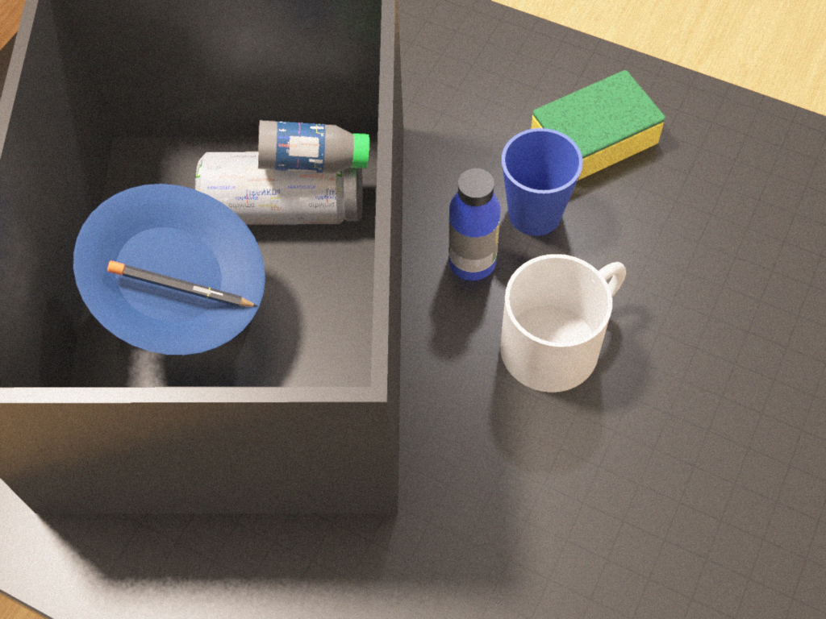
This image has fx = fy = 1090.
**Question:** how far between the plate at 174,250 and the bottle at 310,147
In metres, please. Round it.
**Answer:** 0.15

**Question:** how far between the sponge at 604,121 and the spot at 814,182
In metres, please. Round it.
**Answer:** 0.21

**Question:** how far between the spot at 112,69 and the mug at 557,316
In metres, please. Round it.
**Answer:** 0.47

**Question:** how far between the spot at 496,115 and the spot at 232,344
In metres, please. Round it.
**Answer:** 0.36

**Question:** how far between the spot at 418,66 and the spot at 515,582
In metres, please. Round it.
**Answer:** 0.54

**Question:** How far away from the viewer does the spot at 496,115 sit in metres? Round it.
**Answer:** 1.09

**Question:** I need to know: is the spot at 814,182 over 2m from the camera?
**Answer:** no

